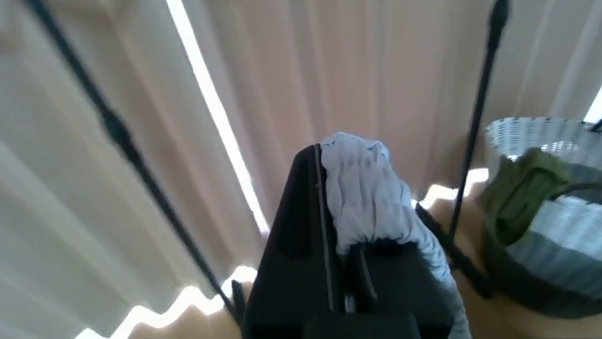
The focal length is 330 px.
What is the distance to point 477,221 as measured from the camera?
3.908 feet

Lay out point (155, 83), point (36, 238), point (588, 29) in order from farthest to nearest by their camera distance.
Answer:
point (588, 29) → point (36, 238) → point (155, 83)

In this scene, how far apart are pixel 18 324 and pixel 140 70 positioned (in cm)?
89.8

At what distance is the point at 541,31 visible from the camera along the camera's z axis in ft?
3.214

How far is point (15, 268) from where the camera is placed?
85.2 cm

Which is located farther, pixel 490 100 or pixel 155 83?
pixel 490 100

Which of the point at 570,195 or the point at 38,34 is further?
the point at 570,195

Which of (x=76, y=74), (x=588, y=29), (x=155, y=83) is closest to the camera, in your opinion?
(x=76, y=74)

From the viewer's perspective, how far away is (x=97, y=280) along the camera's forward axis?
3.334ft

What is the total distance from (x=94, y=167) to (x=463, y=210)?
1205 millimetres

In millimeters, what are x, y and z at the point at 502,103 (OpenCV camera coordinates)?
(689, -228, 1118)

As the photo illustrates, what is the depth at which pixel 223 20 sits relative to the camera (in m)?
0.660

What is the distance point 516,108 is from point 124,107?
4.043 feet

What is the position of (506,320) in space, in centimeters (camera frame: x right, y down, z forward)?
(61.8, 45.4, 97.8)

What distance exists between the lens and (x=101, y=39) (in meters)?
0.613

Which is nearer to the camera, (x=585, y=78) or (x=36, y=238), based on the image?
(x=36, y=238)

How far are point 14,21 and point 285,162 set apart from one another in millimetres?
632

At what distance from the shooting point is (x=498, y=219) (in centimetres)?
77.4

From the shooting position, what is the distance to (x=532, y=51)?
101.5cm

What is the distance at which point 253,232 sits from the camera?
3.396 ft

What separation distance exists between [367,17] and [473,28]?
0.353 metres

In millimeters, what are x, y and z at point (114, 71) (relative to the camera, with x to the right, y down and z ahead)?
(-369, -193, 647)

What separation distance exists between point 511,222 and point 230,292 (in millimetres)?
896
